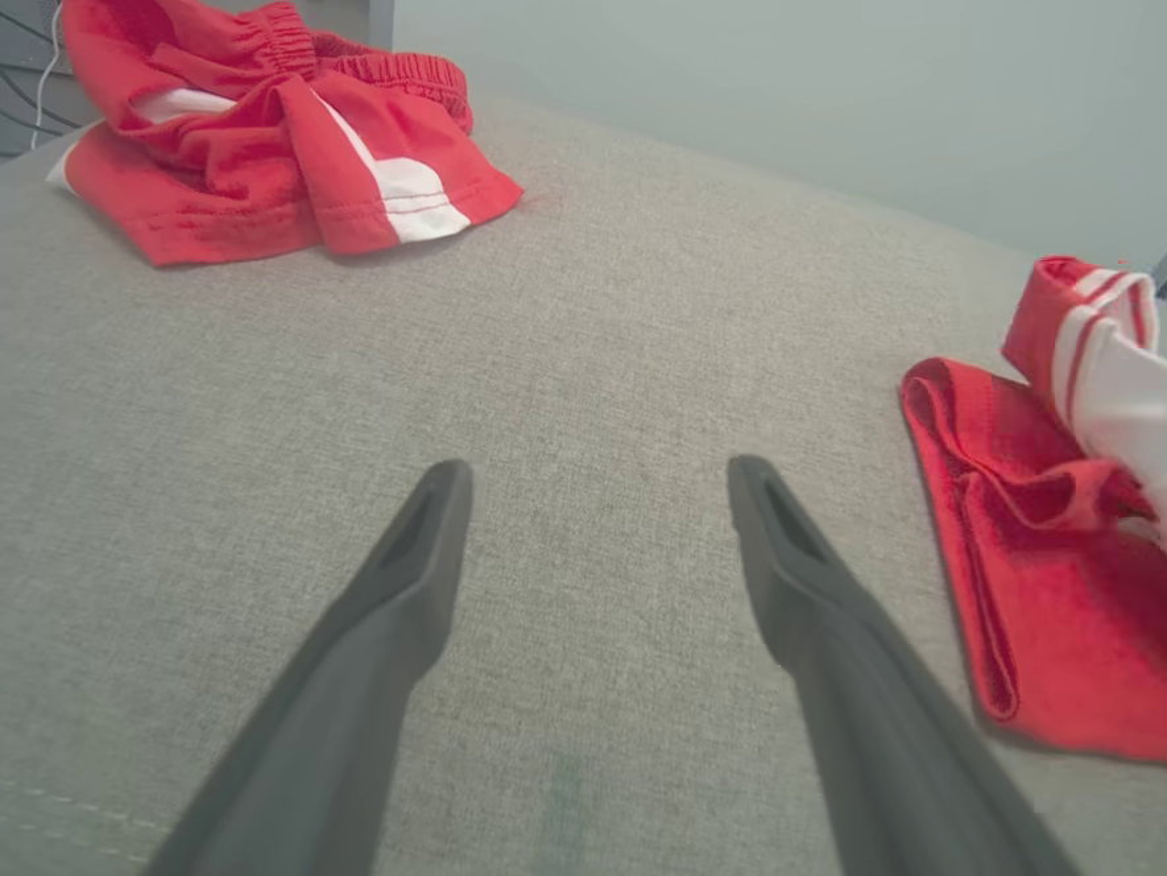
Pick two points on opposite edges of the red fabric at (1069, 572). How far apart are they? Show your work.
True span ≈ 13.3 cm
Edges: (989, 373), (1144, 759)
Span in pixels = √((1144 − 989)² + (759 − 373)²) = 416 px
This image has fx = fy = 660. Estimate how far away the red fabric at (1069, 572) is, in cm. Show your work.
Distance from the camera = focal length × true span / span in pixels = 660 × 13.3 / 416 = 21.1 cm
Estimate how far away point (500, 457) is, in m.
0.207
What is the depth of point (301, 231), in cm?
25.5
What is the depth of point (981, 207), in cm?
76.3
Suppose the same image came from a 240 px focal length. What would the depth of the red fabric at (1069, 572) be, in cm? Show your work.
Distance from the camera = focal length × true span / span in pixels = 240 × 13.3 / 416 = 7.7 cm
